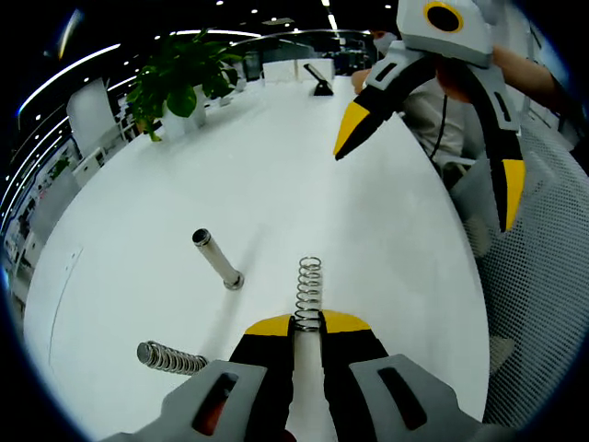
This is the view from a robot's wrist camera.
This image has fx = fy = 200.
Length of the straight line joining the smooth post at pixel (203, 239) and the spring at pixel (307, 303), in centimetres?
8.2 centimetres
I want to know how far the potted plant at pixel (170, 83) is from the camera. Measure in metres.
0.279 metres
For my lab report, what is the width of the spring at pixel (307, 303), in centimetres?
1.7 centimetres
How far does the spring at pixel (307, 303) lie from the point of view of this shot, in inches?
5.1 inches
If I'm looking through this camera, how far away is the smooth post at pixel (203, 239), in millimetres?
102 millimetres
